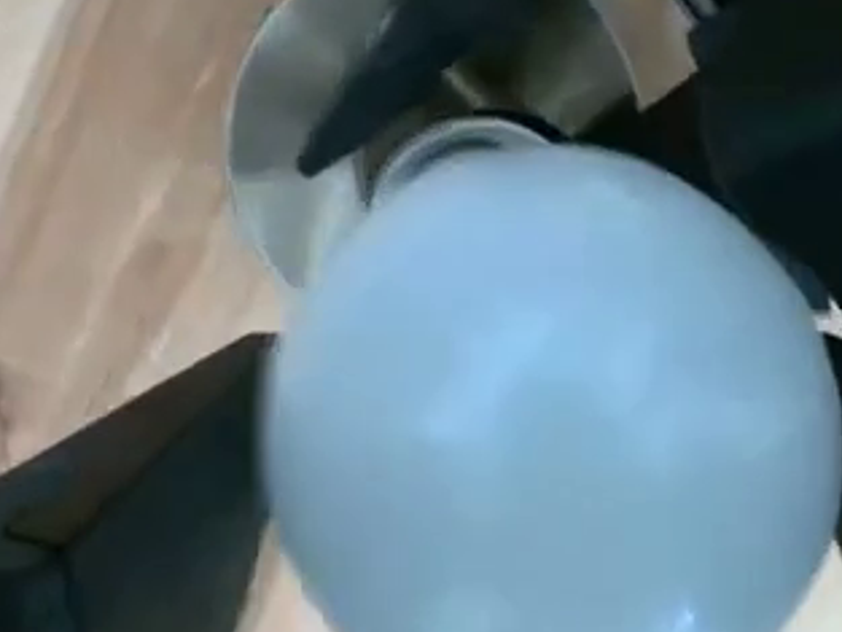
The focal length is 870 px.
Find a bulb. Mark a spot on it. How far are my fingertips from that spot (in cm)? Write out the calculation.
Where the fingertips would meet: at (545, 367), depth ≈ 10.9 cm
Bulb: at (550, 415), depth ≈ 7.8 cm
Ahead = object depth - fingertip depth = 7.8 - 10.9 = -3.1 cm
Right of the fingertips ≈ -0.3 cm
Down from the fingertips ≈ -0.1 cm
Straight-line distance = sqrt(ahead^2 + right^2 + down^2) = sqrt((-3.1)^2 + (-0.3)^2 + (-0.1)^2) = 3.1 cm
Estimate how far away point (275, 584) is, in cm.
21.7
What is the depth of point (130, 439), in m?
0.075
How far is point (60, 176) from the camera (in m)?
0.191
